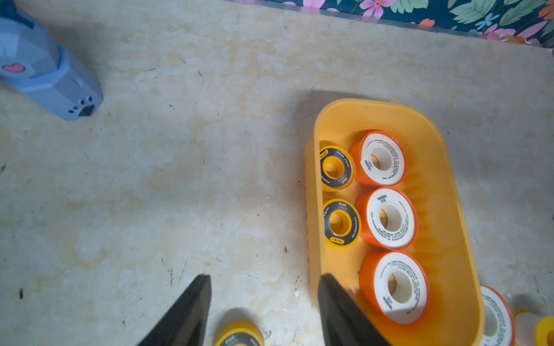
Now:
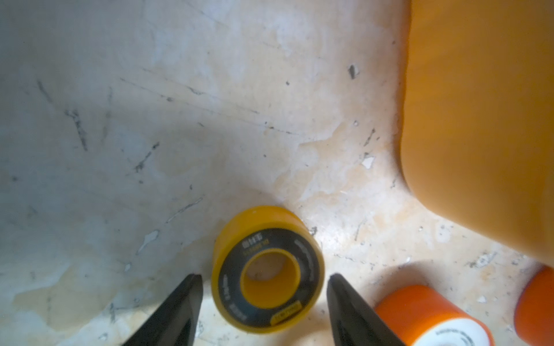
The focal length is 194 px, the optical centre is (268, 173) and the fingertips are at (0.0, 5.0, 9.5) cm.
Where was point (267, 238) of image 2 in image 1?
[237, 337]
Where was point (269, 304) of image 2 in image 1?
out of view
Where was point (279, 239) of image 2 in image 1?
[242, 338]
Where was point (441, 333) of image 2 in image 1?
out of view
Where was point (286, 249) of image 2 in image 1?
[246, 344]
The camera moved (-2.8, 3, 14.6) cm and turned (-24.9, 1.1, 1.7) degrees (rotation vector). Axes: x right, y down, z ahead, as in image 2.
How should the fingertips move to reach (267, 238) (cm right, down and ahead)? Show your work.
In image 1: (237, 337)
Lens distortion: small, but non-square pixels can throw off triangulation
Estimated depth ≈ 8.7 cm
Right of the camera ≈ 0.0 cm
Down from the camera ≈ 2.7 cm
Offset = (right, down, depth) - fingertips = (0.0, 2.7, 8.7) - (0.0, 5.0, 9.5) = (0.0, -2.3, -0.8) cm
Would closing now pinch that exact spot? no
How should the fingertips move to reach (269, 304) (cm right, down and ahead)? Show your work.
In image 1: out of view, so can't triangulate
Estimated depth ≈ 9.4 cm
Right of the camera ≈ 0.1 cm
Down from the camera ≈ 6.0 cm
Offset = (right, down, depth) - fingertips = (0.1, 6.0, 9.4) - (0.0, 5.0, 9.5) = (0.1, 1.0, -0.1) cm
Would closing now pinch that exact spot? yes
